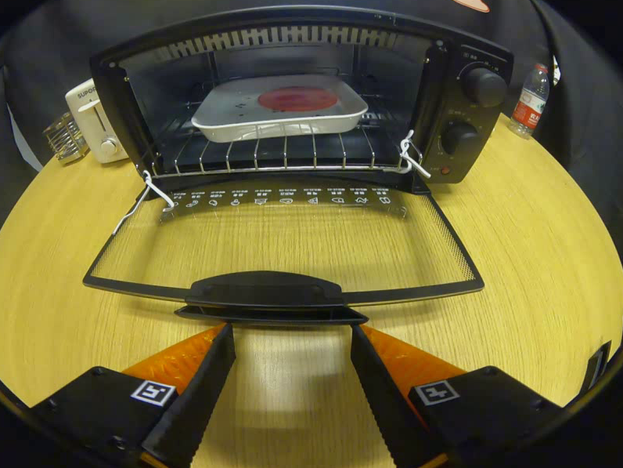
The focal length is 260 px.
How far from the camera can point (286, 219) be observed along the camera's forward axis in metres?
0.223

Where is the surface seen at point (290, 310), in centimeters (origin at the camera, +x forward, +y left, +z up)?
(13.6, 1.1, -4.8)

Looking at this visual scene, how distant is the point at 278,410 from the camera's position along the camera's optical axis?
128 mm

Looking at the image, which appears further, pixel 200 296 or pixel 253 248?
pixel 253 248

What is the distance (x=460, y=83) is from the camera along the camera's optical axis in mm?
134

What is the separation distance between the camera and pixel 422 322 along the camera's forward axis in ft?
0.551

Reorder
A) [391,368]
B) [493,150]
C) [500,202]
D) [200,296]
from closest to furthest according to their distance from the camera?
1. [391,368]
2. [200,296]
3. [500,202]
4. [493,150]

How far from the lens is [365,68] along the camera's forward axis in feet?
0.918

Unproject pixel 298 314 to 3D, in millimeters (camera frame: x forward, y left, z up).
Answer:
(144, 7, -54)

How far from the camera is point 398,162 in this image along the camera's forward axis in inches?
7.83

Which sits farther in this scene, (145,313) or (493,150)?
(493,150)

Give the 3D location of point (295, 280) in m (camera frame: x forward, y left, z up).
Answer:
(0.142, 0.009, -0.030)

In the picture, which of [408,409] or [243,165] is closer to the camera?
[408,409]

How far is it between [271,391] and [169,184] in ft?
0.687

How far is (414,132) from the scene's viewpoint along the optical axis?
191 mm

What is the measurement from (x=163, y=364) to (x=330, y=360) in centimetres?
10.5

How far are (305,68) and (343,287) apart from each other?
1.134 feet

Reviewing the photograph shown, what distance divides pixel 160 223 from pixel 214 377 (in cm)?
17.9

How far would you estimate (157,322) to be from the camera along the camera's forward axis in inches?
6.37

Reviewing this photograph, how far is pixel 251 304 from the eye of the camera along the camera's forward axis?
0.431 ft

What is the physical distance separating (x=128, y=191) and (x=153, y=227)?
9.5 centimetres

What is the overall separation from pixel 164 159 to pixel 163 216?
0.064 m

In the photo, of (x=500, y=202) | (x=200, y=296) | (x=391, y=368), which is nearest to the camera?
(x=391, y=368)
